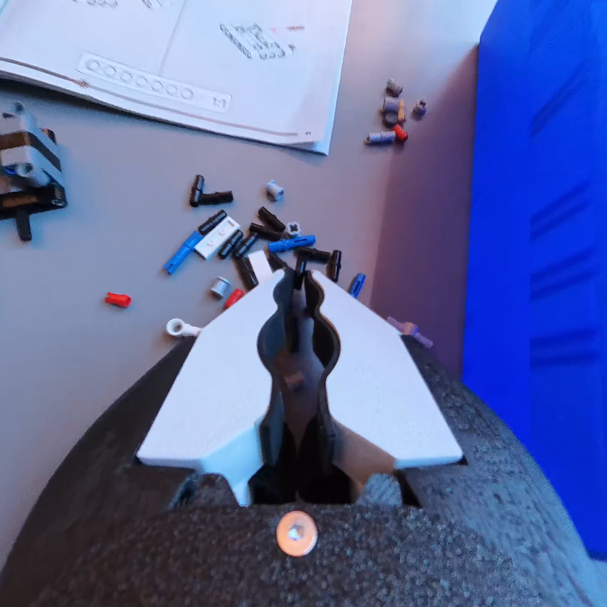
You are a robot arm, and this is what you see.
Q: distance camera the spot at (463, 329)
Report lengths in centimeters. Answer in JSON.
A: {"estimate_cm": 16.5}
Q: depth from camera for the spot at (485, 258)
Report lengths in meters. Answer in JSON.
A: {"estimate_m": 0.155}
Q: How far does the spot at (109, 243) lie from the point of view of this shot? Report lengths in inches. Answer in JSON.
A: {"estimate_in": 6.3}
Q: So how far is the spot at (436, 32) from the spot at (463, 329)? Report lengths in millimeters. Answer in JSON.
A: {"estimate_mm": 204}
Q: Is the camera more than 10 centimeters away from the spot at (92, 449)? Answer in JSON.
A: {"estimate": false}
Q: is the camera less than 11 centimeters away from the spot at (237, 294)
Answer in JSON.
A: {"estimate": false}
